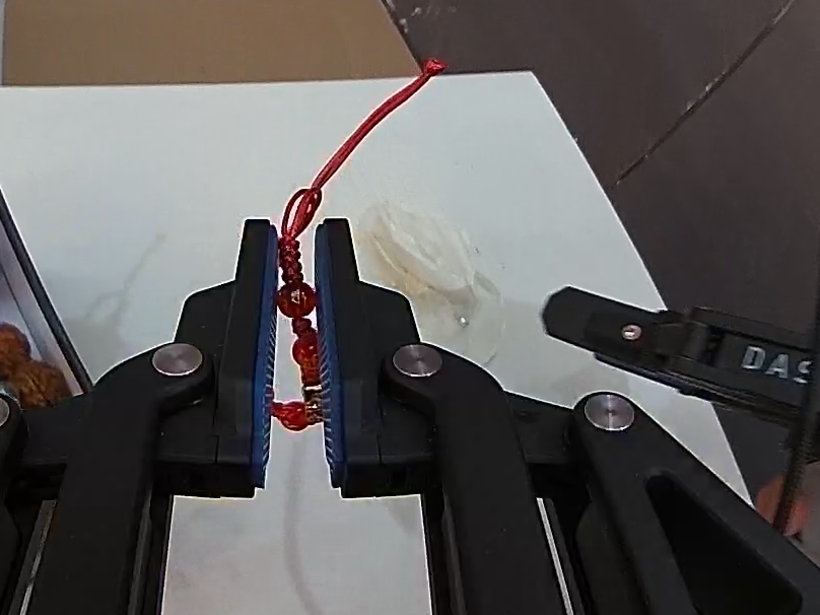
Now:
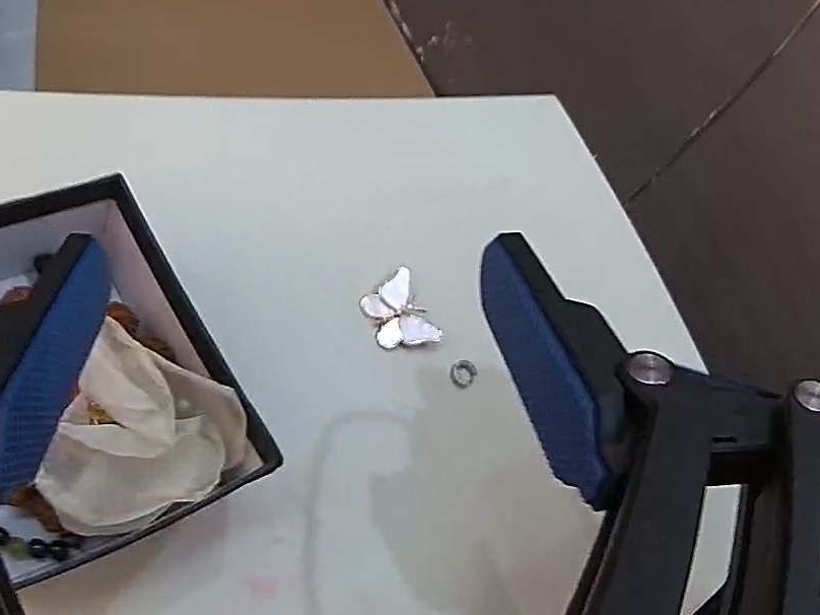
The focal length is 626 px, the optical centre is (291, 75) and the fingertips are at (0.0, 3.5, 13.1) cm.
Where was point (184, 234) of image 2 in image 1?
[122, 239]
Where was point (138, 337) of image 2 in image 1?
[26, 358]
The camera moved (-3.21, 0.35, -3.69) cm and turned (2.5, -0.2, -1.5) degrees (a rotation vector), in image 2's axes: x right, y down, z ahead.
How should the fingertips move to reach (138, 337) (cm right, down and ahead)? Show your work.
Same point in image 1: (26, 358)
Lens distortion: too large to triangulate
Depth by eye ~ 20.8 cm
Right of the camera ~ -5.5 cm
Down from the camera ~ 9.5 cm
Offset = (right, down, depth) - fingertips = (-5.5, 9.5, 20.8) - (0.0, 3.5, 13.1) = (-5.5, 6.0, 7.7) cm
Would the fingertips close on that exact spot? no
